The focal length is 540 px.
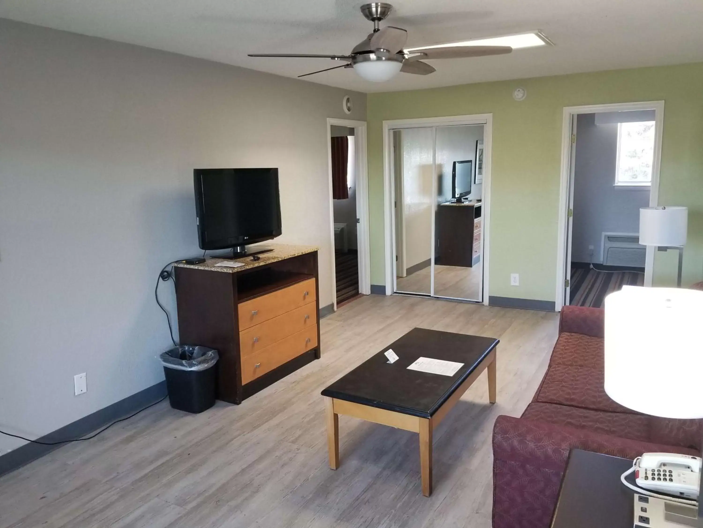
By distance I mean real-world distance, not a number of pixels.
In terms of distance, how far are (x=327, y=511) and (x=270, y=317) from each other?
1564 millimetres

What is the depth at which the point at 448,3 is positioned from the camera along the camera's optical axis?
2.57 meters

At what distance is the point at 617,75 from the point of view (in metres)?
4.75

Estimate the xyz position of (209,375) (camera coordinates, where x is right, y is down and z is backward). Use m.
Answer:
(-0.90, 0.71, -3.42)

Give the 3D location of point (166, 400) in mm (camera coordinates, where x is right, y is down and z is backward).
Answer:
(-1246, 915, -3619)

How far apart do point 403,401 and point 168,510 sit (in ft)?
3.86

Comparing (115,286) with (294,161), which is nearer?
(115,286)

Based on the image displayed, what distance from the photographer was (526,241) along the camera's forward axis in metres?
5.41

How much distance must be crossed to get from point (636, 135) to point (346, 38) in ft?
16.8

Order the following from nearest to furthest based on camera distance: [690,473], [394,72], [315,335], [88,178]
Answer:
1. [690,473]
2. [394,72]
3. [88,178]
4. [315,335]

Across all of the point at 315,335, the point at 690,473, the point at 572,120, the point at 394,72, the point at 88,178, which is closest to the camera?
the point at 690,473

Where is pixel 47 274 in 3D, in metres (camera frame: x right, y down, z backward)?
(-1.64, 0.06, -2.90)

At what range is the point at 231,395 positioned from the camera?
3527 mm

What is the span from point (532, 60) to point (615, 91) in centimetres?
114

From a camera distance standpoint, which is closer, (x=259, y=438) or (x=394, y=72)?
(x=394, y=72)

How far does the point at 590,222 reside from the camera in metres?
7.10

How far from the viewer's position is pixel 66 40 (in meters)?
2.93

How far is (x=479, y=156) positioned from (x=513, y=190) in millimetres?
534

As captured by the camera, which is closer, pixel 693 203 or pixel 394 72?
pixel 394 72

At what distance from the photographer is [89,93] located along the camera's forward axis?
3.06m

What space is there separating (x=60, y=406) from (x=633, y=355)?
2.95 metres

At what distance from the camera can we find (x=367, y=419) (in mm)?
2586

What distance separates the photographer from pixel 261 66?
4110 millimetres
